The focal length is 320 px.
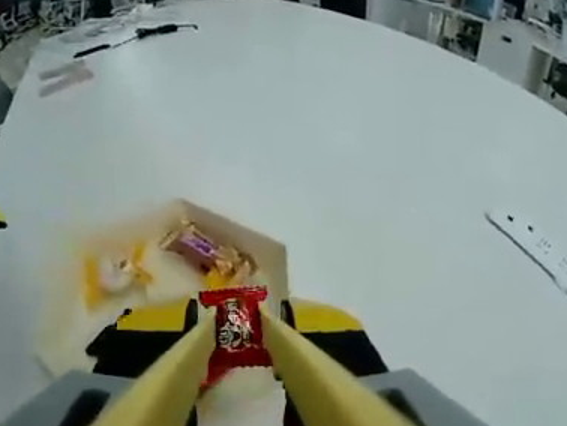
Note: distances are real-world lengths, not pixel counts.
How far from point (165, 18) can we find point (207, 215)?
1.14 m

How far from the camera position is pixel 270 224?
318 millimetres

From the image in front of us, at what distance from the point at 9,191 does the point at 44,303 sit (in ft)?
0.71

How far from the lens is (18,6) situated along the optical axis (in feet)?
11.46

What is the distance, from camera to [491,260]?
0.939 ft

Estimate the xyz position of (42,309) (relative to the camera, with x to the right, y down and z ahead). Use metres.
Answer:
(-0.217, 0.102, 0.223)

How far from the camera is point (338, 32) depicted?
846 mm

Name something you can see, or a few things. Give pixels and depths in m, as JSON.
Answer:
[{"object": "white tray", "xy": [219, 227], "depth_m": 0.277}, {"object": "red packet", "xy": [234, 336], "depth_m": 0.115}, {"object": "table", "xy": [399, 174], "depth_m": 0.379}]

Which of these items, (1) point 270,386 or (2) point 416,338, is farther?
(2) point 416,338

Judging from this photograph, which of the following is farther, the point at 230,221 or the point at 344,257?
the point at 344,257

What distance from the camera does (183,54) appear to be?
2.219 feet

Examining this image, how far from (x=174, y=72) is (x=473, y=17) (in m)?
2.11

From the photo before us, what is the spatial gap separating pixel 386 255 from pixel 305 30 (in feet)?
2.63

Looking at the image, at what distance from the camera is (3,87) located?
37.78 inches

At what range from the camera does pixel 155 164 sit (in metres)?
0.38

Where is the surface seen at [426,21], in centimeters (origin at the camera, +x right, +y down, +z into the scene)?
(148.2, -177.9, 245.8)

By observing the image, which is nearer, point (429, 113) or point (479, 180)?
point (479, 180)

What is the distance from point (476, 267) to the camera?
0.924 ft
